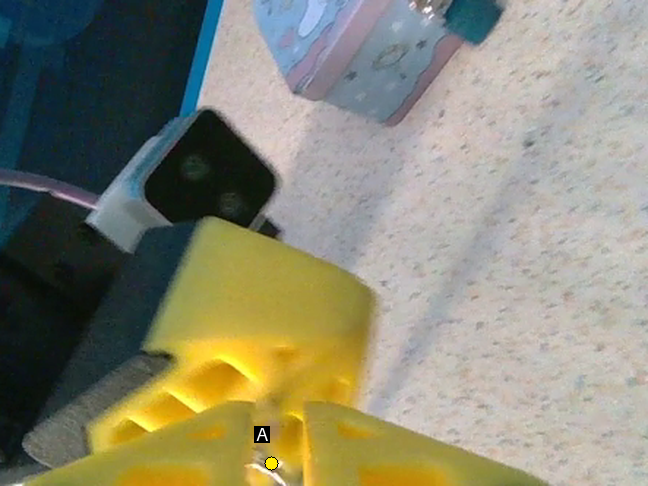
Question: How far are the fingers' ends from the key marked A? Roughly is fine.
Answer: approx. 0.03 m

